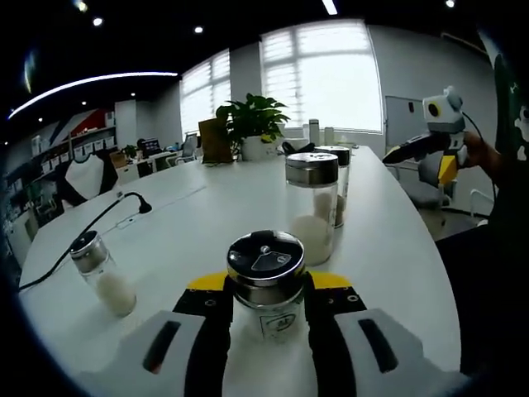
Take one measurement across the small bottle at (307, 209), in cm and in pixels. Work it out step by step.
True size ≈ 4.9 cm
Opposite edges: (287, 209), (335, 209)
Size in pixels = 335 - 287 = 48 px
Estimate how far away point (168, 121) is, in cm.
381.9
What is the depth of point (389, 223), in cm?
24.9
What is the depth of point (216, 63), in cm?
260.4
